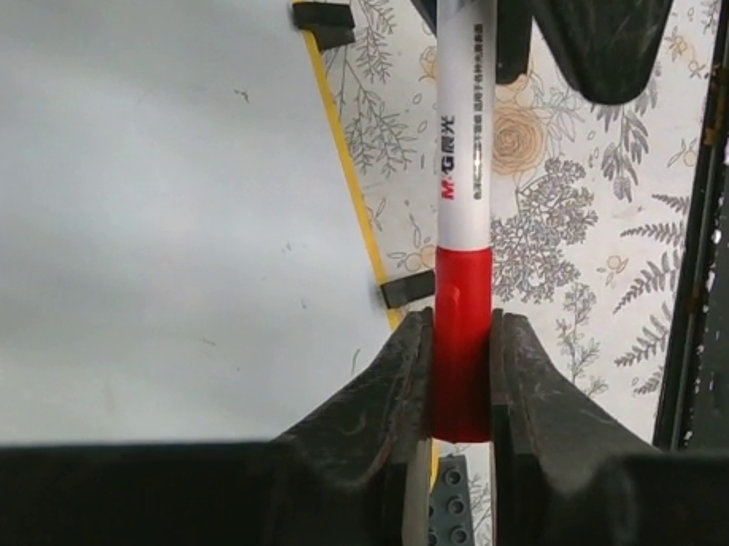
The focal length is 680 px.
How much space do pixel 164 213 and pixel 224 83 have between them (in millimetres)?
69

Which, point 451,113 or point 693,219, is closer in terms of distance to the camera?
point 451,113

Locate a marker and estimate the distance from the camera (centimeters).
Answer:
(464, 157), 11.9 centimeters

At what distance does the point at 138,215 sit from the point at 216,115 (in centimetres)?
5.9

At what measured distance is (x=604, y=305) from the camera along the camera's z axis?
36.7 cm

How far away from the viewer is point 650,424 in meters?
0.368

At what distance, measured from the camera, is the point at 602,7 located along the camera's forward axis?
0.090 m

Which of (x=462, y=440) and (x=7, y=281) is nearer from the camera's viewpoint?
(x=462, y=440)

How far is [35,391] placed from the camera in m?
0.246

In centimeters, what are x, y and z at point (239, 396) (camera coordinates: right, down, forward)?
(-4.9, 4.9, 29.1)

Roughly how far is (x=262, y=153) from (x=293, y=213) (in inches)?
1.19

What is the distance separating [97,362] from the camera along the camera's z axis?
0.850 feet

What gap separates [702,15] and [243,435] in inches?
12.73

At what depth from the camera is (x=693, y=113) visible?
0.356 meters

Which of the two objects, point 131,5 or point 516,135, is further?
point 516,135

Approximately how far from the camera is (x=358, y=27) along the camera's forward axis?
374 millimetres

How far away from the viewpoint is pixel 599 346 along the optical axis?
0.369 metres

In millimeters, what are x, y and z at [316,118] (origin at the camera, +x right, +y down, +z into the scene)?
(-22, -76, 342)
